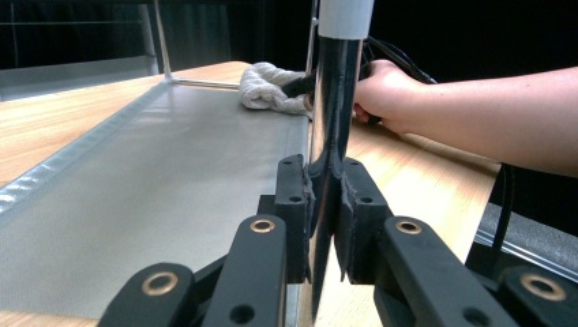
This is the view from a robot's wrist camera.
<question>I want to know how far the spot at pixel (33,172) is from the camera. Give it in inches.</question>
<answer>Roughly 11.5 inches.</answer>
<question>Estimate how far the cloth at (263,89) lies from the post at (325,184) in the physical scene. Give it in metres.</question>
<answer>Roughly 0.386 metres.</answer>
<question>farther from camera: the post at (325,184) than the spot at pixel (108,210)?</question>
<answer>No.</answer>
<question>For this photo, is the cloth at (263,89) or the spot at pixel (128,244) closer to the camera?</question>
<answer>The spot at pixel (128,244).</answer>
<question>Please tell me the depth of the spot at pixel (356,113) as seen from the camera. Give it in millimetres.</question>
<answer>Roughly 428 millimetres.</answer>
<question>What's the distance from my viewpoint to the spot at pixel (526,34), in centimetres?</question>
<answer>Roughly 78.7 centimetres.</answer>
